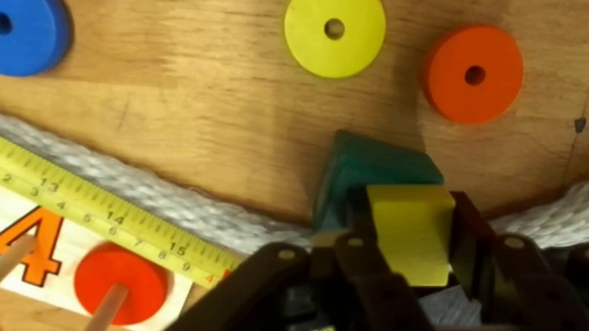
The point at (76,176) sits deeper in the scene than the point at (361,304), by 0.09 m.
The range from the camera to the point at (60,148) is 0.19 m.
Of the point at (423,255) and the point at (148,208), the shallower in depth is the point at (423,255).
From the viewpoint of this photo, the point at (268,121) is 0.19 m away.
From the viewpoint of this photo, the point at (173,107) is 0.19 m away.
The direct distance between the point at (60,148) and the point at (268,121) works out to 0.08 m.
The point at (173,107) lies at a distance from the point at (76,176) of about 0.04 m.
